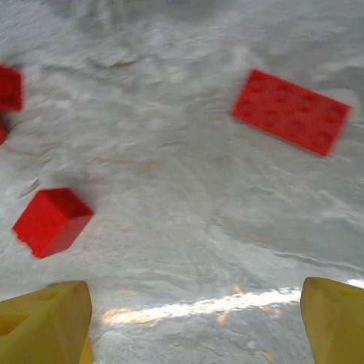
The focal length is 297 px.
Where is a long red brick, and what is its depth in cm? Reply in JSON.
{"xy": [290, 111], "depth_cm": 17.7}
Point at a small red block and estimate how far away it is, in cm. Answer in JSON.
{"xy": [52, 222], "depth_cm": 20.0}
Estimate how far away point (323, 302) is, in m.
0.079
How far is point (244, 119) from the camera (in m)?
0.183
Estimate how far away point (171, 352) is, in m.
0.216
